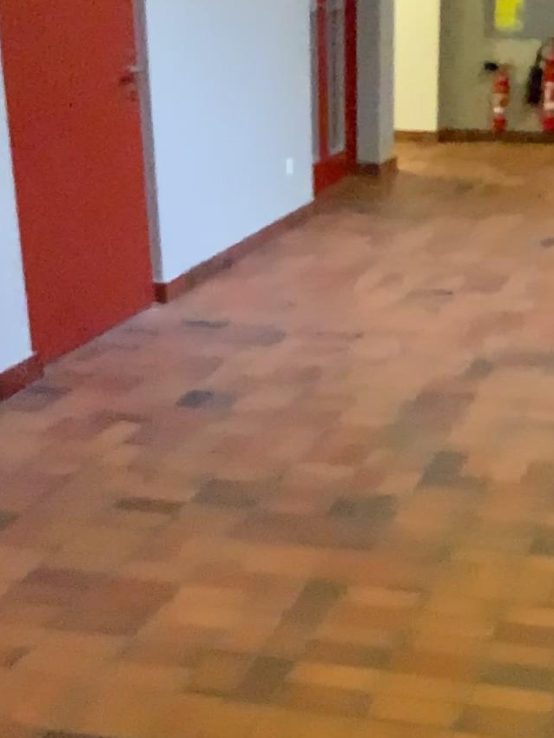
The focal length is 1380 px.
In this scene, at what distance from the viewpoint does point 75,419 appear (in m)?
4.70

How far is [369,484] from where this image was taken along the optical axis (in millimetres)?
4071

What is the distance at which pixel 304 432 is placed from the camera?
4.52m

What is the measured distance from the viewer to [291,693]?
9.62ft

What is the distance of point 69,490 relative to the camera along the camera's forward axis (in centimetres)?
410

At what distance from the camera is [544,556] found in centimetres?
355
